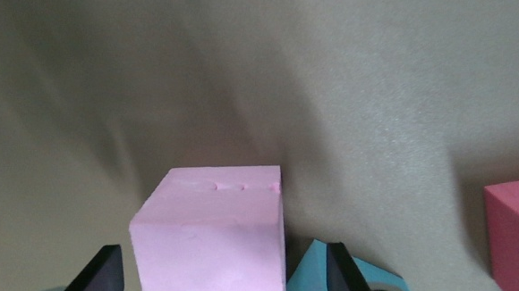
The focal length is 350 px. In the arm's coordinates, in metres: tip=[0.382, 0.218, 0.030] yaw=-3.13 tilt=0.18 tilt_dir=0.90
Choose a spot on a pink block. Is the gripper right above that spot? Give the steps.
Pink block: at (212, 250)
Spot straight below the gripper: (225, 248)
Error right in the image ≈ 0.000 m
Error up in the image ≈ 0.017 m
Image right, in the arm's axes = (cos(yaw), sin(yaw)) = (cos(-3.13), sin(-3.13)) = (-1.000, -0.012)
Image up, in the arm's axes = (-sin(yaw), cos(yaw)) = (0.012, -1.000)
Move = error right * image right + error up * image up = 0.000 * (-1.000, -0.012) + 0.017 * (0.012, -1.000) = (0.000, -0.017) m
Goal = tip + move = (0.382, 0.218) + (0.000, -0.017) = (0.382, 0.201) m
Distance to move = sqrt(0.000^2 + (-0.017)^2) = 0.017 m
Lined up (within 0.02 m)? 0.017 < 0.02, so yes
